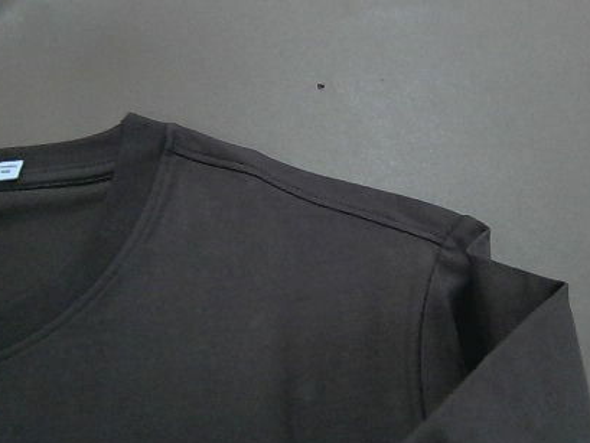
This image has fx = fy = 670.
Looking at the spot at pixel [390, 101] and the spot at pixel [95, 282], what sits nearer the lens is the spot at pixel [95, 282].
The spot at pixel [77, 61] appears at a camera distance of 32.6 cm.
Relative to the camera, the spot at pixel [429, 199] sits at a depth of 29.1 cm.
In this photo, of the spot at pixel [553, 56] and the spot at pixel [387, 303], the more distant one is the spot at pixel [553, 56].
